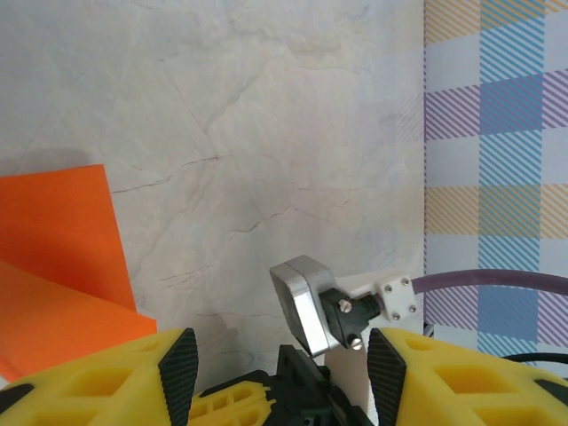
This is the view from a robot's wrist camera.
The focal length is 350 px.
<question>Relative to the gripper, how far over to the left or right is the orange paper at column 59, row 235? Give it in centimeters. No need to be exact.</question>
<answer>left by 9 centimeters</answer>
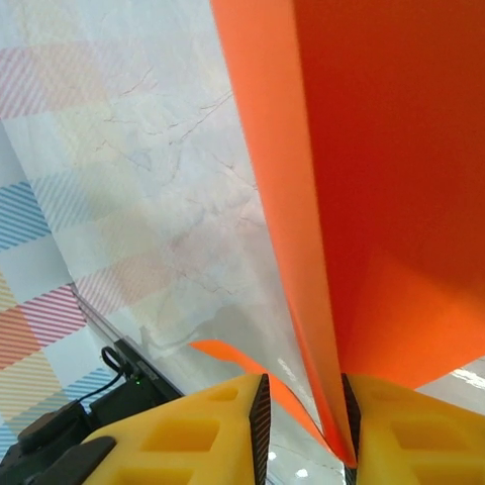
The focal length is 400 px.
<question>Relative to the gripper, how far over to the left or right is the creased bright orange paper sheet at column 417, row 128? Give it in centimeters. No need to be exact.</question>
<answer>right by 2 centimeters</answer>
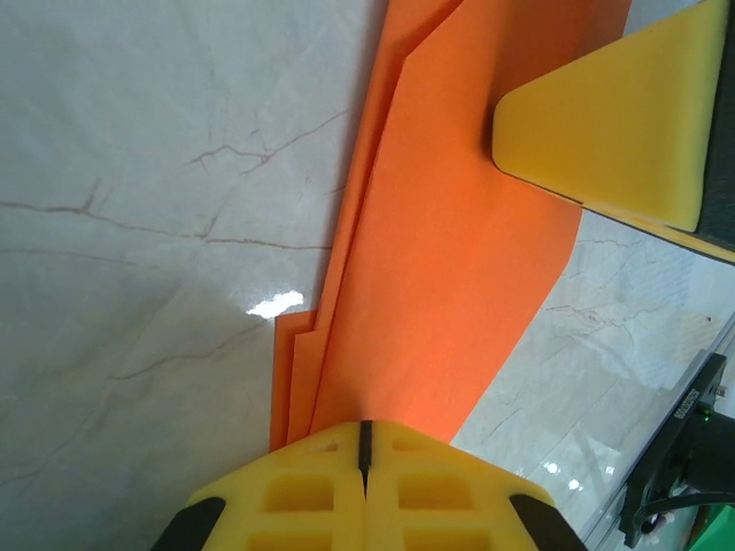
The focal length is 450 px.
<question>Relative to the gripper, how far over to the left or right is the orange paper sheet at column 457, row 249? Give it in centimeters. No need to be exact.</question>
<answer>right by 2 centimeters</answer>
